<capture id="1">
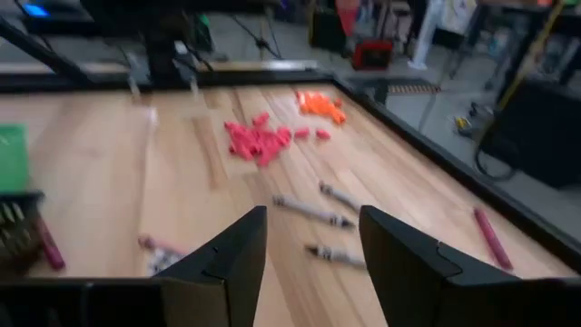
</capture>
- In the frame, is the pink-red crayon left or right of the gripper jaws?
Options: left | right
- right
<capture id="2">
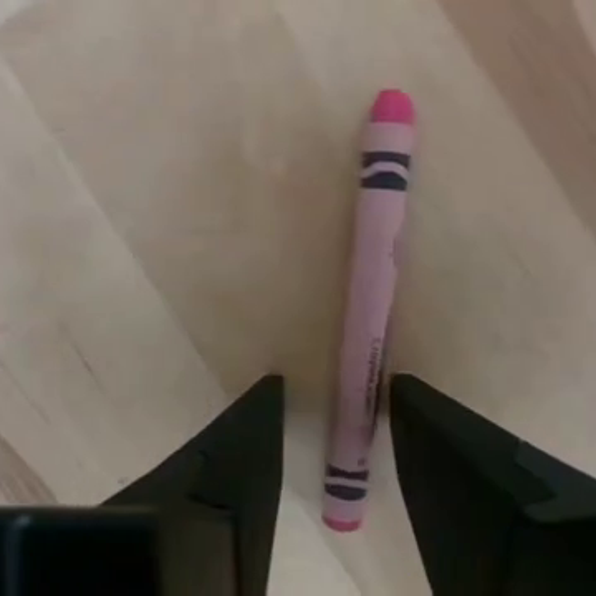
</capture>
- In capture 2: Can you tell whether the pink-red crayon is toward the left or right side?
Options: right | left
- right
